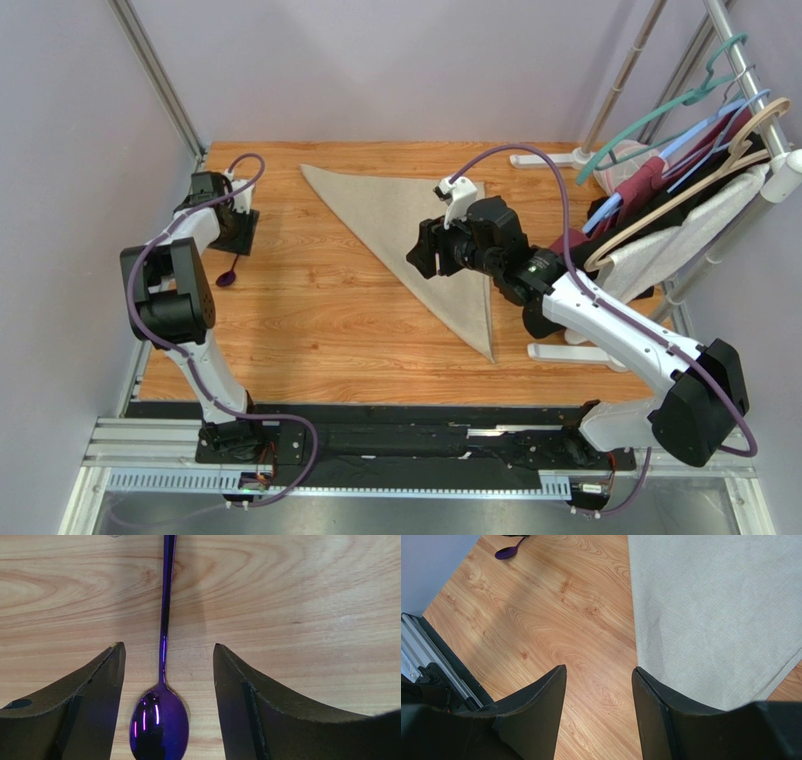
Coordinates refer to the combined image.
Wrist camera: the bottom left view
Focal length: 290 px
Fingertips to the dark-purple spoon located at (168, 607), what's the distance? In centimetres, please. approx. 2.9 cm
